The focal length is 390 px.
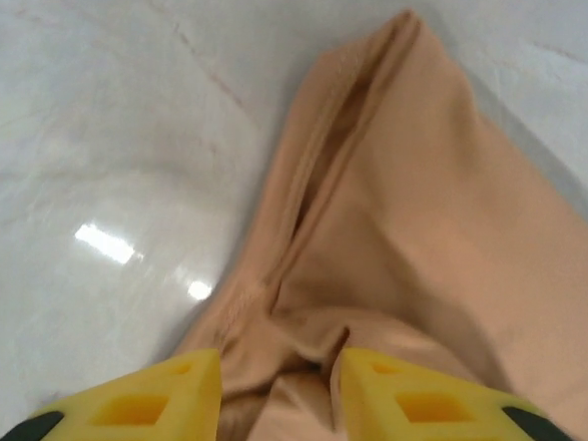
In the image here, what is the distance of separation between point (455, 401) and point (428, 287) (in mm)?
58

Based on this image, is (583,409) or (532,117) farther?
(583,409)

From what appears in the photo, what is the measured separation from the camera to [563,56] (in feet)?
0.363

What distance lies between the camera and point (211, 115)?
4.23 inches

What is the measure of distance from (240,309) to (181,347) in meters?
0.028

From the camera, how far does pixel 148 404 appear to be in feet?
0.229

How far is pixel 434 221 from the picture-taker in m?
0.118

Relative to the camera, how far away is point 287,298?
12.7 cm

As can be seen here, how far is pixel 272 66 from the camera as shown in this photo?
0.341 ft

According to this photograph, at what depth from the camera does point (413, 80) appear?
0.341 feet

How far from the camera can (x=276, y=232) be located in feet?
0.389

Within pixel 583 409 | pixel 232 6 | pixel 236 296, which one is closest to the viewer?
pixel 232 6

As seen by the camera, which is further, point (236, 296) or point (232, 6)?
point (236, 296)

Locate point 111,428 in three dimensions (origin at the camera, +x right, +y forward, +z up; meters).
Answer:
(-0.028, 0.058, -0.031)

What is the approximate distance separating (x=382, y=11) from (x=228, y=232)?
74 millimetres

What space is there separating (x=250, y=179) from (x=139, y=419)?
6.8 cm

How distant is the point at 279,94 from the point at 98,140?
5.2cm

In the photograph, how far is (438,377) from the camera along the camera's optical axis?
2.95 inches

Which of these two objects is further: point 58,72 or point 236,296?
point 236,296

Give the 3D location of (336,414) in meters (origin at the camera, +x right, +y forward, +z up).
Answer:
(0.015, 0.137, -0.068)

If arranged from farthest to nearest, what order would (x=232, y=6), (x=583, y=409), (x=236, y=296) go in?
(x=583, y=409), (x=236, y=296), (x=232, y=6)

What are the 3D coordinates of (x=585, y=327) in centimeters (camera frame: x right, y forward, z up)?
(9.8, 13.5, -3.6)

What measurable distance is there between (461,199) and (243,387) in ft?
0.305
